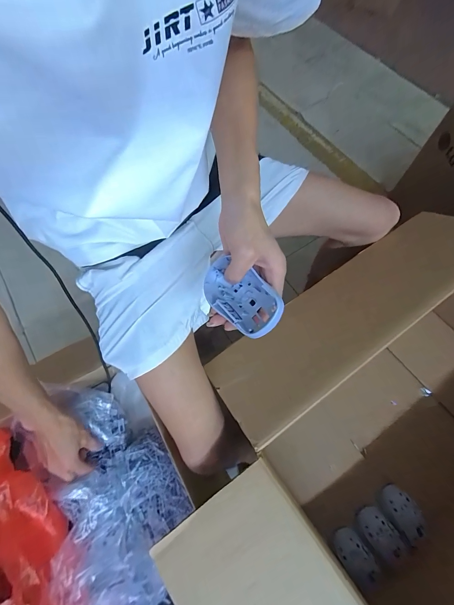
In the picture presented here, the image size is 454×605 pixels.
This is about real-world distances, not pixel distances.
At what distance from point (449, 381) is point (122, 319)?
0.887 m

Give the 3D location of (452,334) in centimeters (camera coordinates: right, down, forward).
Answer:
(59.3, 8.5, 73.0)

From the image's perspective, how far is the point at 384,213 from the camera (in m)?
0.550

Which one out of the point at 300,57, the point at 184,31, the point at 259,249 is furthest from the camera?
the point at 300,57

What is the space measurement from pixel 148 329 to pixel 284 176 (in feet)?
1.239

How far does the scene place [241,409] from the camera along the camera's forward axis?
0.429 meters

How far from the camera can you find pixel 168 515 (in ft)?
1.708

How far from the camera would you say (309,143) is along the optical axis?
1.293 metres

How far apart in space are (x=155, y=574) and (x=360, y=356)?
1.701 ft

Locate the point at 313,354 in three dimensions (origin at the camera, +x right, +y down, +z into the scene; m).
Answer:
(0.131, 0.079, 0.421)

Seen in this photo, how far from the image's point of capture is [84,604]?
458 mm

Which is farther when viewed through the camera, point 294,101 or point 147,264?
point 294,101

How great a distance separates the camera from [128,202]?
0.317 metres

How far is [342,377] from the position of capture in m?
0.378

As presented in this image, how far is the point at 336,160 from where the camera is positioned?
129.9 cm

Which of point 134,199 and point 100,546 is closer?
point 134,199

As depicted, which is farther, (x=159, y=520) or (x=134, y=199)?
(x=159, y=520)

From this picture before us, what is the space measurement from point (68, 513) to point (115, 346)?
33.4cm

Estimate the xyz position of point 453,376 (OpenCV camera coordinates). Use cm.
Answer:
(63.1, 20.6, 77.0)

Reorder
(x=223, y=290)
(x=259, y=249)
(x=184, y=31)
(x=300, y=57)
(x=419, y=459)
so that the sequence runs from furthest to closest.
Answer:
1. (x=300, y=57)
2. (x=419, y=459)
3. (x=223, y=290)
4. (x=259, y=249)
5. (x=184, y=31)

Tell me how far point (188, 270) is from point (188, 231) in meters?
0.064

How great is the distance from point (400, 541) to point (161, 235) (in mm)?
724

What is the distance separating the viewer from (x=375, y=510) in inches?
22.47
